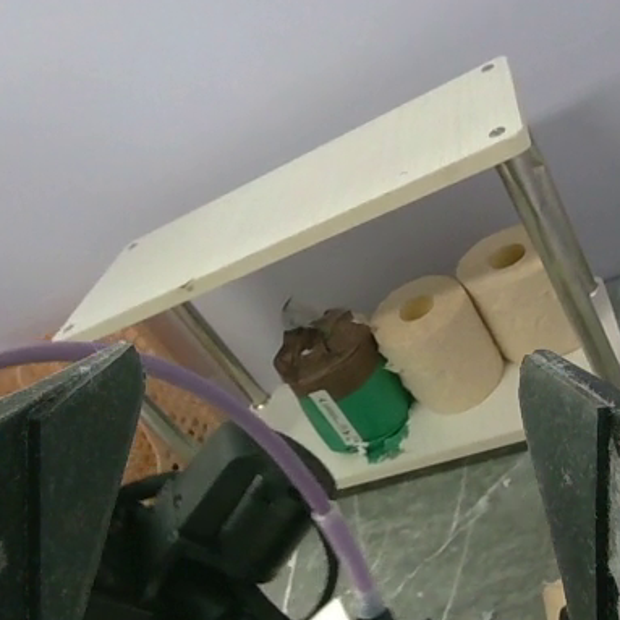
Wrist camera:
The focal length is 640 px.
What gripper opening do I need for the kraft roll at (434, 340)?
10.3 centimetres

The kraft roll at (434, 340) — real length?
15.2 centimetres

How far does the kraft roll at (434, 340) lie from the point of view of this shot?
63.7 centimetres

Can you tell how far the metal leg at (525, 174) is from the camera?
47.8 centimetres

